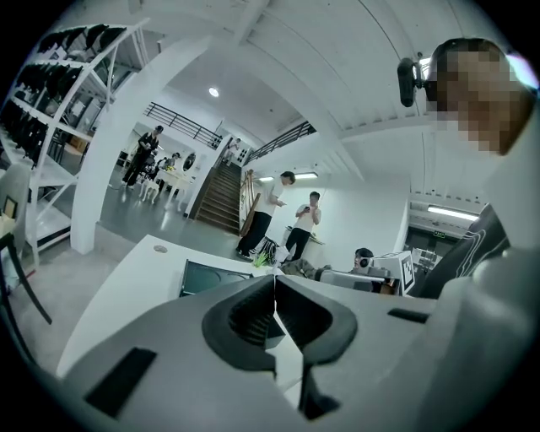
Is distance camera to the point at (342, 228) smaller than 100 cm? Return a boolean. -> false
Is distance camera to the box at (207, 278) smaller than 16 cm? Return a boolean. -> false
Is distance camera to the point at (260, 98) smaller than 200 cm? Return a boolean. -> false
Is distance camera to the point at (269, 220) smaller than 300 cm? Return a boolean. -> true
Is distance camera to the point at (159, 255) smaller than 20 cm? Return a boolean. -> false
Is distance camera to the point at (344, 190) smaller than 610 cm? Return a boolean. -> true
